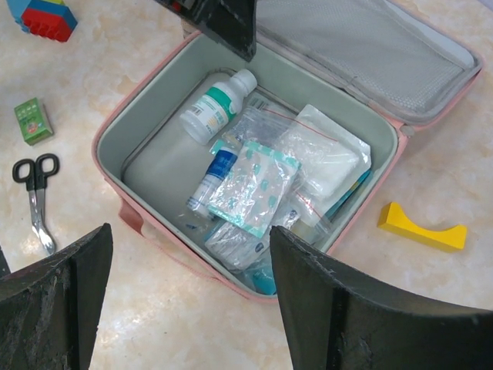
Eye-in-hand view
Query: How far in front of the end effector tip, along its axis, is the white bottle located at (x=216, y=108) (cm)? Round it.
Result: 23 cm in the pointing direction.
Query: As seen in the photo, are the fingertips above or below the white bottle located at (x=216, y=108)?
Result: The fingertips appear below the white bottle located at (x=216, y=108) in the photo.
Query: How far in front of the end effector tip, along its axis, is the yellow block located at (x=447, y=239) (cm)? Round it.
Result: 9 cm in the pointing direction.
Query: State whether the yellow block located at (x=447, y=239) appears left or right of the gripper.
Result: Looks like right.
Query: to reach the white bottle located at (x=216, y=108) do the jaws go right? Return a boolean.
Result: true
